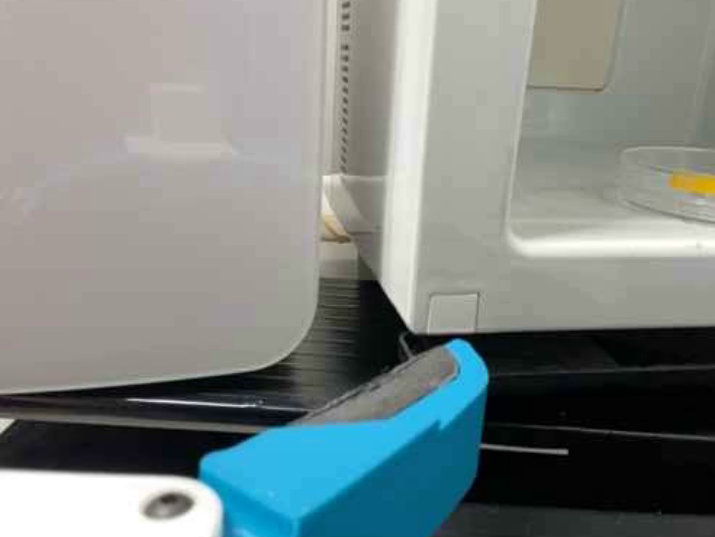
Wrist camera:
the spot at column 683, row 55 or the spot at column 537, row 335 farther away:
the spot at column 683, row 55
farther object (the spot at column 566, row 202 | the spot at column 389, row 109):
the spot at column 566, row 202
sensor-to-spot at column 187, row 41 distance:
23 cm
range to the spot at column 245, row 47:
23 cm
